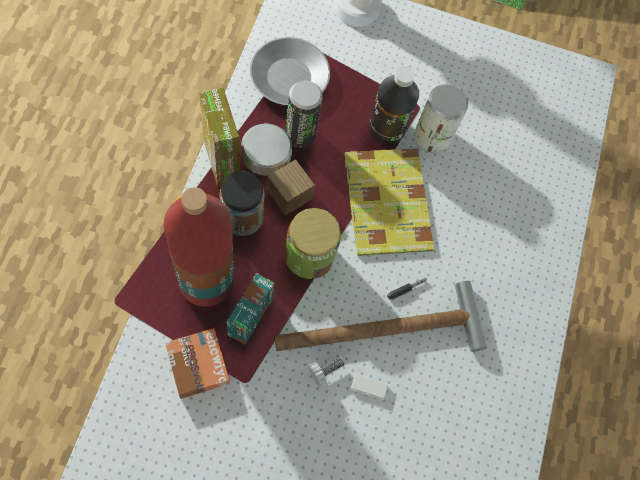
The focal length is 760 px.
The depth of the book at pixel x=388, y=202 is 1.3 m.
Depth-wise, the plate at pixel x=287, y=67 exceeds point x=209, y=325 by 0.2 m.
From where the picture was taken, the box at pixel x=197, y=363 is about 1.1 m away.
